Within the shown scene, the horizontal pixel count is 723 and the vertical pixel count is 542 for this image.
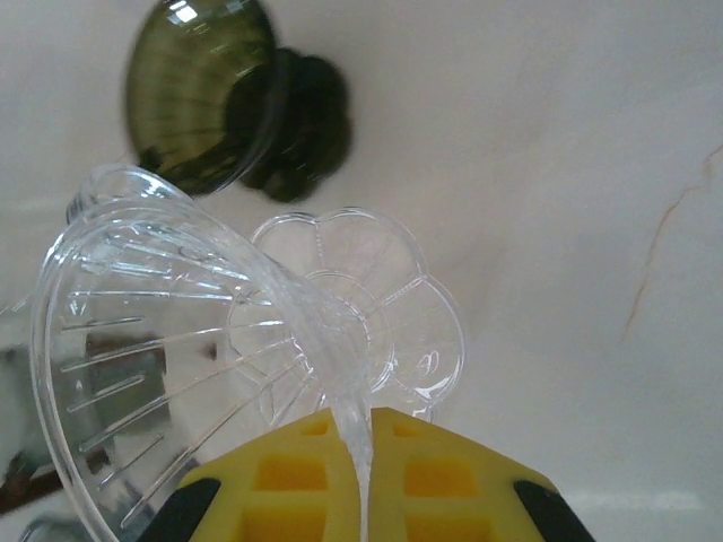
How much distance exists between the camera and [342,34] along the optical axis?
0.268 metres

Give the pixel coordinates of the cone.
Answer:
[171, 340]

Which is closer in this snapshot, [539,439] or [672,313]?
[672,313]

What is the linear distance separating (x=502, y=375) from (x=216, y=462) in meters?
0.193

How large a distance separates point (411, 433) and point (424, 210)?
0.601 ft

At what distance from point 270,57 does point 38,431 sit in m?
0.266

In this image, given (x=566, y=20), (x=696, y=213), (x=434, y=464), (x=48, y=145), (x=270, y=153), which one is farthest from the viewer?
(x=48, y=145)

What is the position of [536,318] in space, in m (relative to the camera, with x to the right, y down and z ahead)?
(0.089, 0.024, 0.224)

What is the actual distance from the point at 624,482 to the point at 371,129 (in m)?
0.226

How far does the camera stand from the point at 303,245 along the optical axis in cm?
28.3

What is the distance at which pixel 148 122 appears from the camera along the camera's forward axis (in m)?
0.241

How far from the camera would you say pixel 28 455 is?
0.286m

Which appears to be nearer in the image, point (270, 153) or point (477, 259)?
point (477, 259)

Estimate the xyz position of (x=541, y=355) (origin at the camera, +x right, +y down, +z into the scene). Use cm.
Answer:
(9.2, 4.2, 22.3)

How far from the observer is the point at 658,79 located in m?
0.197

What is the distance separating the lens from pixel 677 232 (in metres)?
0.195

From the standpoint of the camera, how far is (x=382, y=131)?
0.849 feet

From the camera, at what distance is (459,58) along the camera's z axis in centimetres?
23.7
